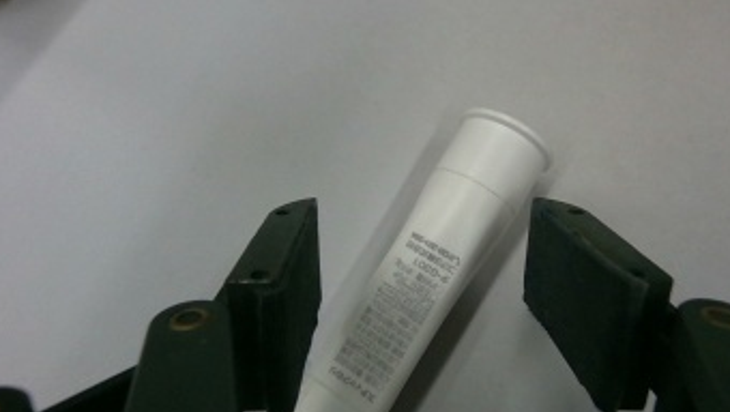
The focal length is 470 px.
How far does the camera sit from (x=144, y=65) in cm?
17.0

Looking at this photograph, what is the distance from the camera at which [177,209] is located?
0.492 feet

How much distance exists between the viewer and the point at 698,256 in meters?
0.118

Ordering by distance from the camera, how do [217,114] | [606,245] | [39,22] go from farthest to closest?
1. [39,22]
2. [217,114]
3. [606,245]

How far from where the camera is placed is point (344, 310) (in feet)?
0.427

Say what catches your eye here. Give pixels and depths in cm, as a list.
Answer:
- little white tube (419,286): 10.8 cm

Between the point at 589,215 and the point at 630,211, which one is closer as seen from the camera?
the point at 589,215

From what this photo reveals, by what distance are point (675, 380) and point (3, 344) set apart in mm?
175

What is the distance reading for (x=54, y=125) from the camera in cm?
16.9

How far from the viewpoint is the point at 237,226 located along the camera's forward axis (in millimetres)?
144

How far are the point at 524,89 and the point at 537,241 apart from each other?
0.068 meters

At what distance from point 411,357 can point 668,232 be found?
0.078m

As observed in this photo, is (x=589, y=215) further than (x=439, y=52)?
No

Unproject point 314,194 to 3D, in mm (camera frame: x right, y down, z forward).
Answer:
(-15, -4, 143)

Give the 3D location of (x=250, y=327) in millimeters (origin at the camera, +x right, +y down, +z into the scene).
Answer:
(-18, 19, 74)

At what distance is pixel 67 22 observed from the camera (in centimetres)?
18.4

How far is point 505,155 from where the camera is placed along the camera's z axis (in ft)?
0.365

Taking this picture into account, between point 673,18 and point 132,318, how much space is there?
0.189m
